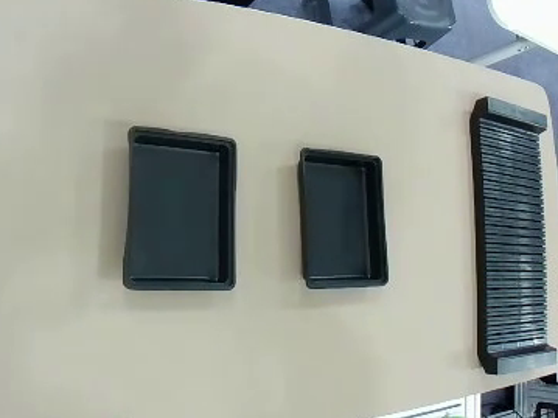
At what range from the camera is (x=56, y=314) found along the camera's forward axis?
0.599 metres

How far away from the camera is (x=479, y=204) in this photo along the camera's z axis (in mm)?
927

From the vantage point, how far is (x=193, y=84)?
0.718 meters

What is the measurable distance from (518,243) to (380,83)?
15.16 inches

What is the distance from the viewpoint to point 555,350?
938mm

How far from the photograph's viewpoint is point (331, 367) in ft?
2.504

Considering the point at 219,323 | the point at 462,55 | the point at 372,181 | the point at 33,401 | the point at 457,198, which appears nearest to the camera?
the point at 33,401

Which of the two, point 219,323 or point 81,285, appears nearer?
point 81,285

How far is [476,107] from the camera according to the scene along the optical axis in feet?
3.119

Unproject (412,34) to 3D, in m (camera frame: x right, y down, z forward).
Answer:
(0.409, -0.544, 1.655)

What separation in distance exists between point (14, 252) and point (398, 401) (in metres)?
0.588

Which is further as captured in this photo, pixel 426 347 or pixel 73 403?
pixel 426 347

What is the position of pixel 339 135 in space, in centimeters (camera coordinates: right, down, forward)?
(8.8, -10.8, 81.7)

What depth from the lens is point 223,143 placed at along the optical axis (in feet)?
2.290

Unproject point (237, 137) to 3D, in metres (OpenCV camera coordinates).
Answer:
(-0.055, -0.095, 0.738)

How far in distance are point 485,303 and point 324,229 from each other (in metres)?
0.336

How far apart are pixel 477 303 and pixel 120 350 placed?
601 millimetres

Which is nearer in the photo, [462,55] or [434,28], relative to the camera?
[434,28]

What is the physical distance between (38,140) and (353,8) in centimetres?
161.5

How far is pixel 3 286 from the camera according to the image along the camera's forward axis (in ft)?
1.885

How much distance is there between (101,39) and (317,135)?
32.7 centimetres

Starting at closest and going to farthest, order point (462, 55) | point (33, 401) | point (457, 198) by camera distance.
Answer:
point (33, 401) < point (457, 198) < point (462, 55)

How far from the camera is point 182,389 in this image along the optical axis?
0.659 meters
